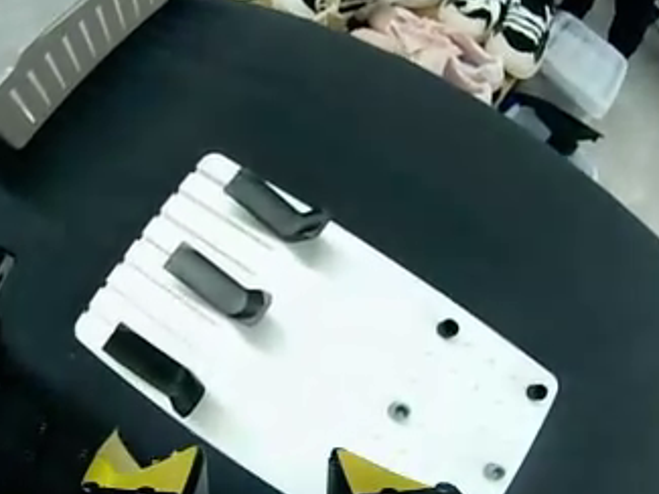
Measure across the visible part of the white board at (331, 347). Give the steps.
True span ≈ 15.8 cm
Edge pixels: (249, 470), (390, 260)
Span in the image = sqrt((390 - 249)^2 + (470 - 260)^2) = 253 px
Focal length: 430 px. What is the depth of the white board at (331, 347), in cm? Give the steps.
Depth = focal length * true span / span in the image = 430 * 15.8 / 253 = 26.9 cm
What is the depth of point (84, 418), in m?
0.26
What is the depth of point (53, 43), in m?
0.26
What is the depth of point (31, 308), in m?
0.28
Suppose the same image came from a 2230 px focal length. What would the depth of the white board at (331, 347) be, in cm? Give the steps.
Depth = focal length * true span / span in the image = 2230 * 15.8 / 253 = 139.3 cm
